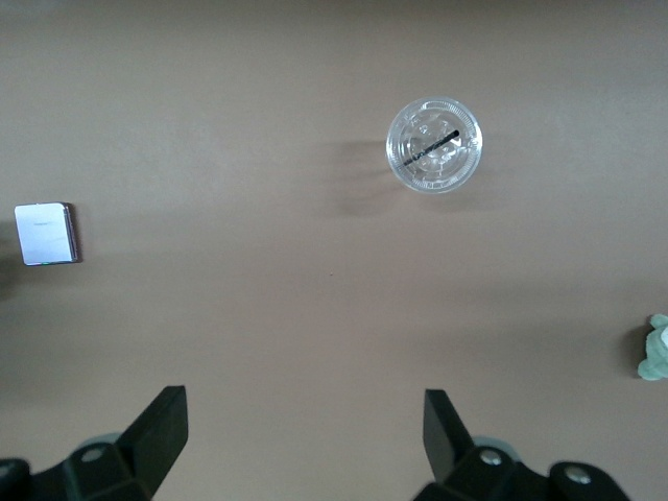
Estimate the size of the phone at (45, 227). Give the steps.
True span ≈ 8.6 cm
Edges: (43, 203), (49, 264)
Span in the image = √((49 − 43)² + (264 − 203)²) = 61 px
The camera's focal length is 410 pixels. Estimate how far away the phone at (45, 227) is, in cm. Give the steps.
Depth = focal length × true span ÷ span in the image = 410 × 8.6 ÷ 61 = 57.8 cm
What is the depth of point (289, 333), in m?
0.59
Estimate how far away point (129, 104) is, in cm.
55.9
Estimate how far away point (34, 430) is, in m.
0.62
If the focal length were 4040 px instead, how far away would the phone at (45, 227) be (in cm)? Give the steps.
Depth = focal length × true span ÷ span in the image = 4040 × 8.6 ÷ 61 = 569.6 cm
